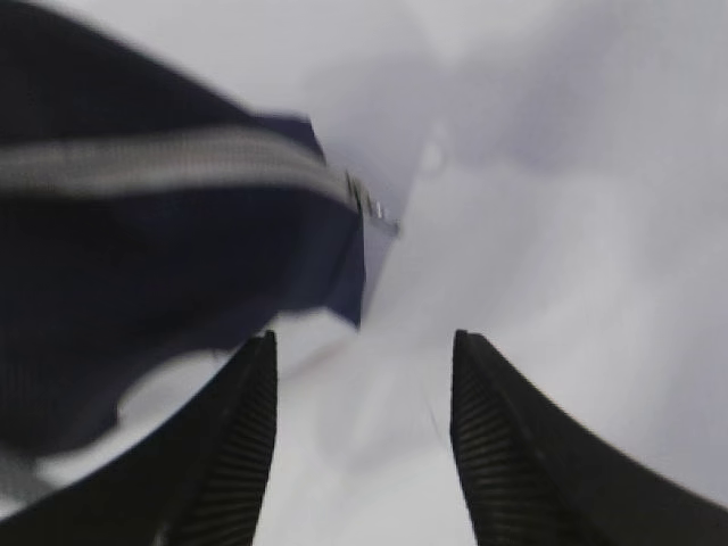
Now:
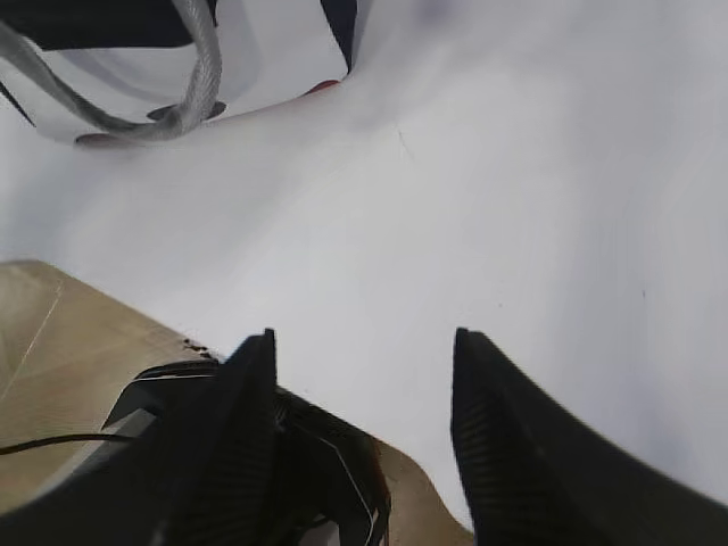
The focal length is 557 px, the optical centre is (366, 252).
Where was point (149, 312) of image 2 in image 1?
out of view
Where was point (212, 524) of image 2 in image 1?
on the gripper
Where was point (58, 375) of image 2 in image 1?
hidden
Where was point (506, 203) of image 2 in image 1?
hidden
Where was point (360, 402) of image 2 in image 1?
out of view
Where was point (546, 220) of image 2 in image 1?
out of view
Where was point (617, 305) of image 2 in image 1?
out of view
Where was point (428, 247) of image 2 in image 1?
out of view
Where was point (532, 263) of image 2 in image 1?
out of view
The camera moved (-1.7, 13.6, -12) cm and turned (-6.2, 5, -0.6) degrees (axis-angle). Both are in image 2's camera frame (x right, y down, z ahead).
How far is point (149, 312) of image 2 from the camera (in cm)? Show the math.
Match in image 1: out of view, so can't triangulate
Depth by eye ≈ 42.7 cm
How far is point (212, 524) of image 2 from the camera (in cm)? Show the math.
Match in image 1: it moves with the camera, so can't triangulate
Depth by eye ≈ 7.5 cm
